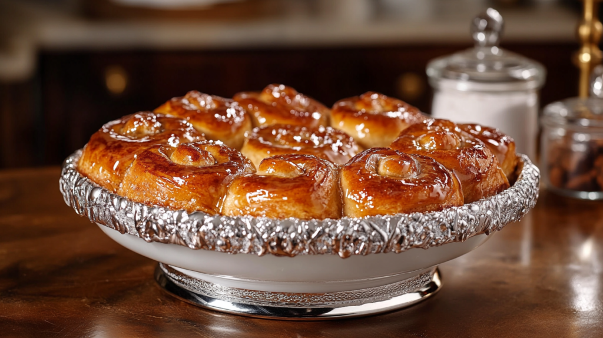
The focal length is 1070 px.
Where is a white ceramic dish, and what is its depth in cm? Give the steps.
Position in the image: (302, 246)
Edge pixels: (68, 203), (520, 217)
Apparent size = √((520 − 68)² + (217 − 203)²) = 452 px
Physical size ≈ 30.2 cm
Depth = focal length × physical size / apparent size = 1070 × 30.2 / 452 = 71.5 cm
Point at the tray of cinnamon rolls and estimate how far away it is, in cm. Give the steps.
Position in the image: (299, 175)
Edge pixels: (64, 171), (537, 182)
Apparent size = √((537 − 64)² + (182 − 171)²) = 473 px
Physical size ≈ 32.5 cm
Depth = focal length × physical size / apparent size = 1070 × 32.5 / 473 = 73.5 cm
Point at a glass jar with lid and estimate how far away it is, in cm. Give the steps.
Position in the image: (490, 85)
Edge pixels: (459, 52), (535, 149)
Apparent size = √((535 − 459)² + (149 − 52)²) = 123 px
Physical size ≈ 12.6 cm
Depth = focal length × physical size / apparent size = 1070 × 12.6 / 123 = 109.6 cm
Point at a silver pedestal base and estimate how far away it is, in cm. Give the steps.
Position in the image: (297, 302)
Edge pixels: (157, 282), (434, 292)
Apparent size = √((434 − 157)² + (292 − 282)²) = 277 px
Physical size ≈ 19.4 cm
Depth = focal length × physical size / apparent size = 1070 × 19.4 / 277 = 74.9 cm
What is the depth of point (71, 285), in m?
0.799
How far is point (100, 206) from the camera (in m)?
0.734
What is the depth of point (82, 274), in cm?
82.2
